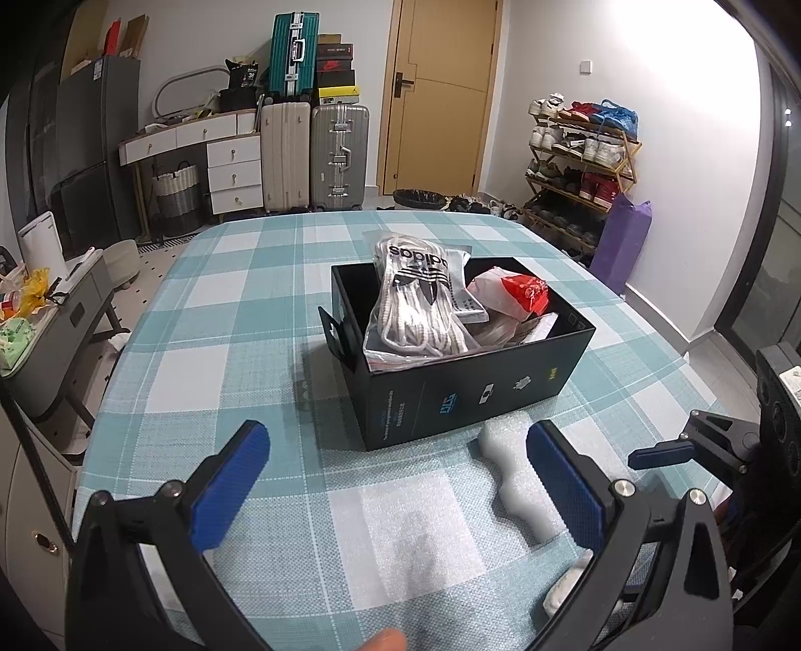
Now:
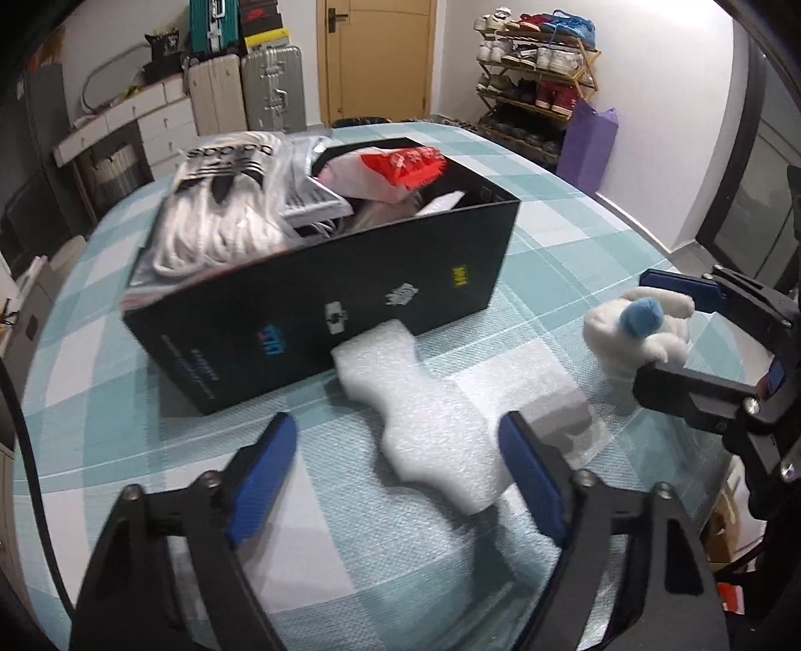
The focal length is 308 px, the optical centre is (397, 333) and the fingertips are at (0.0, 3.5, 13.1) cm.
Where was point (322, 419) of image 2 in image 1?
[461, 466]
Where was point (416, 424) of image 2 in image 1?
[524, 479]
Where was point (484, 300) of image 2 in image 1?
[559, 389]
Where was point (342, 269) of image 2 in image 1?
[502, 365]
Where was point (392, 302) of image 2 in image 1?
[516, 387]
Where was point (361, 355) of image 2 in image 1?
[502, 429]
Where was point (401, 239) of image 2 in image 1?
[534, 352]
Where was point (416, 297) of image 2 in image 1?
[528, 384]
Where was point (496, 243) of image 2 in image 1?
[576, 356]
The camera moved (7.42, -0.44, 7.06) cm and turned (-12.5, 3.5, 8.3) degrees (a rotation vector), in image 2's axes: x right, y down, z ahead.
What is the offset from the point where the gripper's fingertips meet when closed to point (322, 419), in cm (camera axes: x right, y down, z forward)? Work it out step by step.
In image 1: (461, 466)
Lens distortion: too large to triangulate
Estimated depth ≈ 13.8 cm
Right of the camera ≈ -3.5 cm
Down from the camera ≈ 4.1 cm
From the fingertips = (right, down, depth) − fingertips = (-3.5, 4.1, 13.8) − (0.0, 3.5, 13.1) = (-3.5, 0.6, 0.7) cm
If I closed now, would that point be between the fingertips? maybe
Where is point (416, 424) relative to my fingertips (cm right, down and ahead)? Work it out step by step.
In image 1: (524, 479)
Lens distortion: too large to triangulate
Estimated depth ≈ 11.4 cm
Right of the camera = (x − centre x) × depth / focal length = (416 − 397) × 11.4 / 308 = 0.7 cm
Down from the camera = (y − centre y) × depth / focal length = (424 − 333) × 11.4 / 308 = 3.4 cm
From the fingertips = (right, down, depth) − fingertips = (0.7, 3.4, 11.4) − (0.0, 3.5, 13.1) = (0.7, -0.1, -1.7) cm
If I closed now, would that point be between the fingertips? yes
